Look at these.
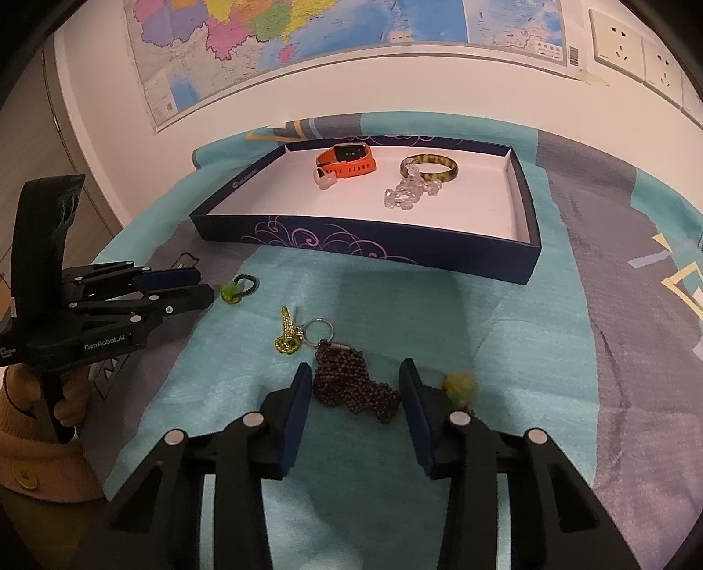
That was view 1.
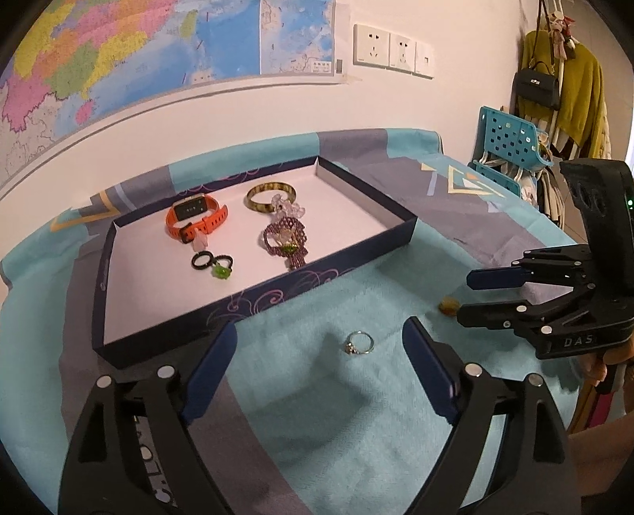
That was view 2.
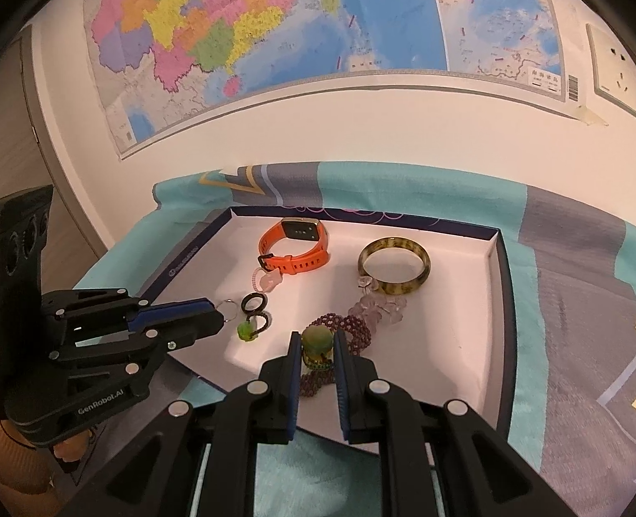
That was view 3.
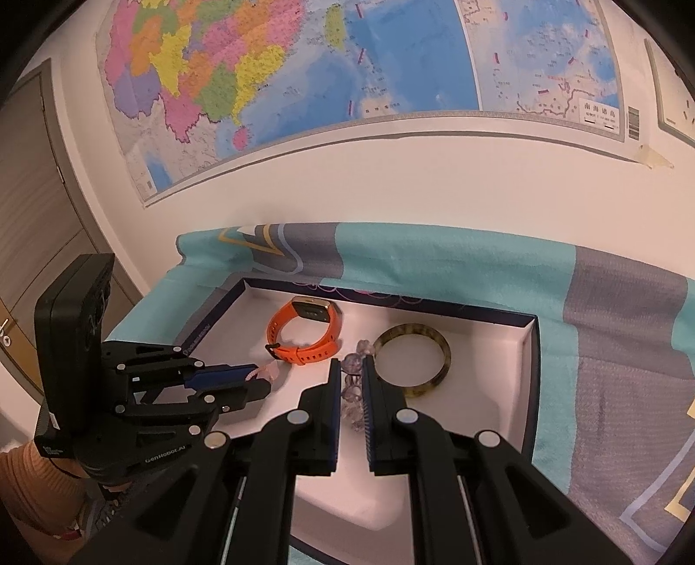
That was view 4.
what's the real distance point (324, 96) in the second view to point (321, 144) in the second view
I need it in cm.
~9 centimetres
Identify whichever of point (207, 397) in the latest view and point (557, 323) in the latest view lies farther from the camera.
point (557, 323) in the latest view
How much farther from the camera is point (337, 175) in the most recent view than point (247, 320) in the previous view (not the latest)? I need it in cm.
7 centimetres
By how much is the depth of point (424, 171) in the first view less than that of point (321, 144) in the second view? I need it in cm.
15 centimetres
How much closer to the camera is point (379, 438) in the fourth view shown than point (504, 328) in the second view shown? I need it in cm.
5 centimetres
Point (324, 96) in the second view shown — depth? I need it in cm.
~37 centimetres
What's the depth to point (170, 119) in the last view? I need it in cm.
~29 centimetres
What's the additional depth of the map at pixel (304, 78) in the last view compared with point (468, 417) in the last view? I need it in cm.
~4 centimetres
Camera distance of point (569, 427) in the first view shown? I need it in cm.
~9 centimetres
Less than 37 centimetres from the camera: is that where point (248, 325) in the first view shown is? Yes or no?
yes
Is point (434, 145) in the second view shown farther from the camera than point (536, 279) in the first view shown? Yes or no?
yes
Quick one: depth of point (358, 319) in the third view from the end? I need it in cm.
~17 centimetres
